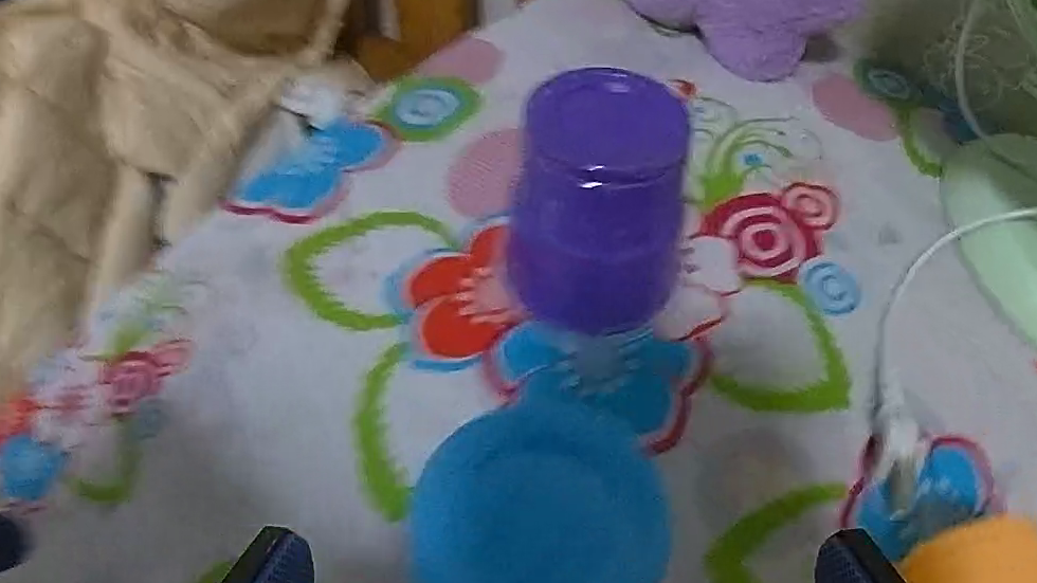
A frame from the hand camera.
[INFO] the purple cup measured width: 5.4 cm
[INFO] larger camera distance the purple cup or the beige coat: the beige coat
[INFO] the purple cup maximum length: 9.3 cm
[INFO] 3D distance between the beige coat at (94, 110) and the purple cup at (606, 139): 41.7 cm
